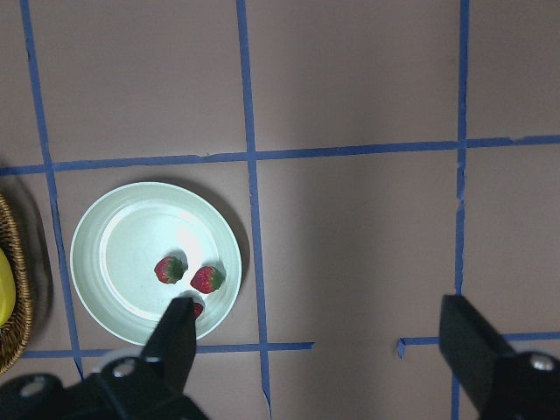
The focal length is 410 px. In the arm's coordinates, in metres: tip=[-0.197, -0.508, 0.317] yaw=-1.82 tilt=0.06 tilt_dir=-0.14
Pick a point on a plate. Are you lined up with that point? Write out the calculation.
Plate: pixel (141, 223)
Going straight down, the gripper lands at: (305, 202)
Error right in the image ~ -0.192 m
Error up in the image ~ -0.022 m
Image right, in the arm's axes = (cos(yaw), sin(yaw)) = (cos(-1.82), sin(-1.82)) = (-0.247, -0.969)
Image up, in the arm's axes = (-sin(yaw), cos(yaw)) = (0.969, -0.247)
Move = error right * image right + error up * image up = -0.192 * (-0.247, -0.969) + (-0.022) * (0.969, -0.247) = (0.026, 0.191) m
Goal = tip + move = (-0.197, -0.508) + (0.026, 0.191) = (-0.171, -0.317) m
Distance to move = sqrt(0.026**2 + 0.191**2) = 0.193 m
Lined up (within 0.02 m)? 0.193 >= 0.02, so no
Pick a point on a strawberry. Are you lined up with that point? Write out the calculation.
Strawberry: pixel (206, 280)
Going straight down, the gripper lands at: (305, 202)
Error right in the image ~ -0.112 m
Error up in the image ~ -0.084 m
Image right, in the arm's axes = (cos(yaw), sin(yaw)) = (cos(-1.82), sin(-1.82)) = (-0.247, -0.969)
Image up, in the arm's axes = (-sin(yaw), cos(yaw)) = (0.969, -0.247)
Move = error right * image right + error up * image up = -0.112 * (-0.247, -0.969) + (-0.084) * (0.969, -0.247) = (-0.054, 0.129) m
Goal = tip + move = (-0.197, -0.508) + (-0.054, 0.129) = (-0.251, -0.379) m
Distance to move = sqrt((-0.054)**2 + 0.129**2) = 0.140 m
Lined up (within 0.02 m)? 0.140 >= 0.02, so no
